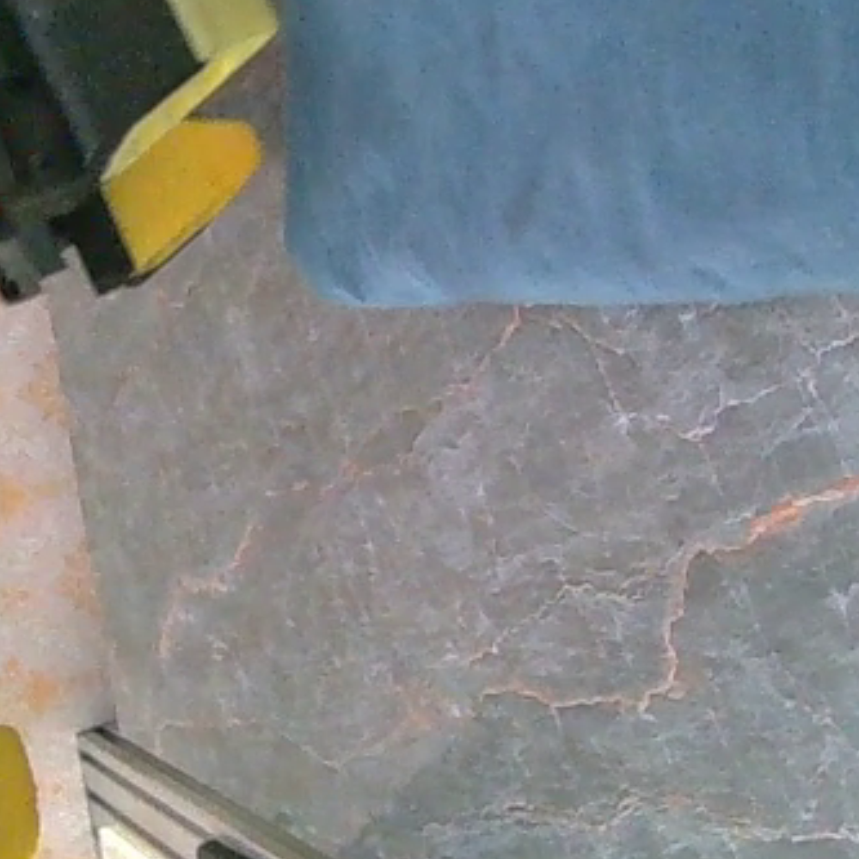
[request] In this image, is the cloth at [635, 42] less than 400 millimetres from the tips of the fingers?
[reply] Yes
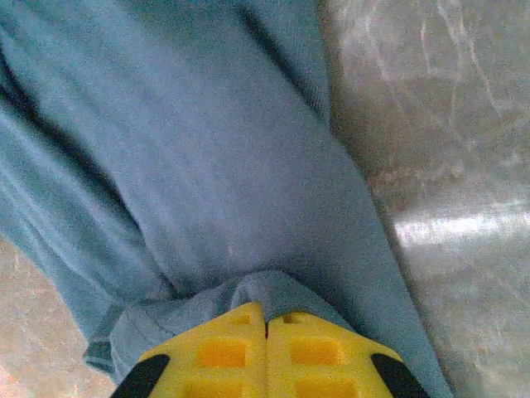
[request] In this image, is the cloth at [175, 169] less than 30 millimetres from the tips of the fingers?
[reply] No
